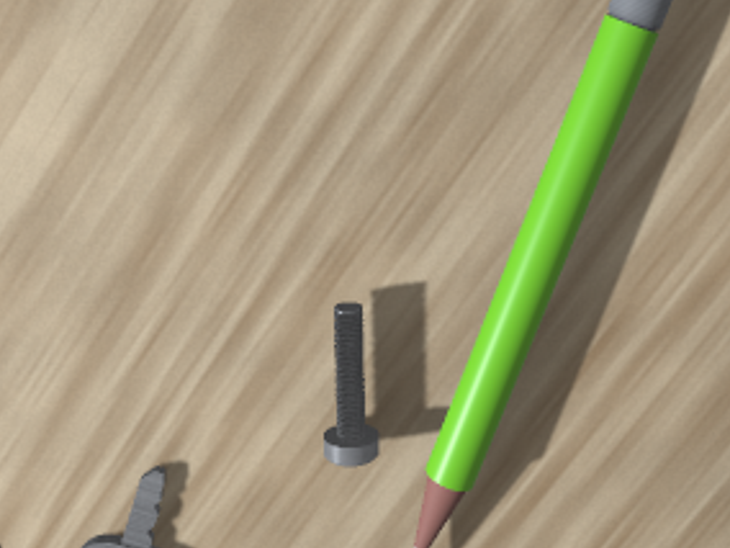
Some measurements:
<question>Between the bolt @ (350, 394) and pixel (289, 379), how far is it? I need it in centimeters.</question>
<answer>1.6 cm.</answer>
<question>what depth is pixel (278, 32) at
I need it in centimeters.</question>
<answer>22.2 cm.</answer>
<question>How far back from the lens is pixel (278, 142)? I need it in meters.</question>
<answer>0.229 m.</answer>
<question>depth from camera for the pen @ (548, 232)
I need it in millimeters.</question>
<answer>222 mm.</answer>
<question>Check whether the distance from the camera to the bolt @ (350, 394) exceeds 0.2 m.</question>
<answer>Yep.</answer>
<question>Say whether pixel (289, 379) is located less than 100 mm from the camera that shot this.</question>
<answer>Nope.</answer>
